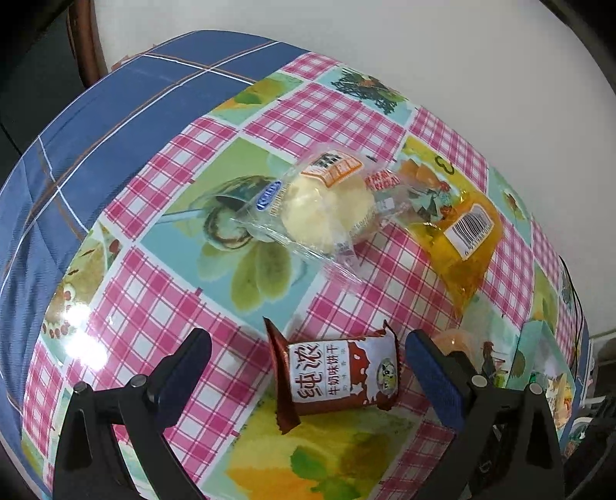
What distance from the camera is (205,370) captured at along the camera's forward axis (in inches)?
4.67

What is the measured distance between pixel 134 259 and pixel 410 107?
12.86 inches

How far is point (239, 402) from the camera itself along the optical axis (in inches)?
4.62

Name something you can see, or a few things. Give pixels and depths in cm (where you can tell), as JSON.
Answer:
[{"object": "brown biscuit packet", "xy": [336, 379], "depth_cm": 10.9}, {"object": "clear-wrapped cake", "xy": [327, 215]}]

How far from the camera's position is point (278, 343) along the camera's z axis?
111mm

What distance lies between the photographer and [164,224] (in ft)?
0.45

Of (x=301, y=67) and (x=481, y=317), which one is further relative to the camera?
(x=301, y=67)

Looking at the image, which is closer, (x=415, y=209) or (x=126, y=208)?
(x=126, y=208)

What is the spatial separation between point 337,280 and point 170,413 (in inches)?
4.81

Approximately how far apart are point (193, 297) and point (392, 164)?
192mm

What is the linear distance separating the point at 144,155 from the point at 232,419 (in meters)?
0.21

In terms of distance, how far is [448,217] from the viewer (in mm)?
143

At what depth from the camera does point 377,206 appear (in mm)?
129

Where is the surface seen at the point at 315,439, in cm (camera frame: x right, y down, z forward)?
(0.5, 11.0, 11.9)

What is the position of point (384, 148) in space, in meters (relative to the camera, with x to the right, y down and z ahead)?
(0.073, -0.109, 0.196)

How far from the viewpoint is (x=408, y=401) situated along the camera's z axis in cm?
13.7

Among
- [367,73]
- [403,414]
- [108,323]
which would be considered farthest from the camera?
[367,73]

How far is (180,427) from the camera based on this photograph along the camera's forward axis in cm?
10.3
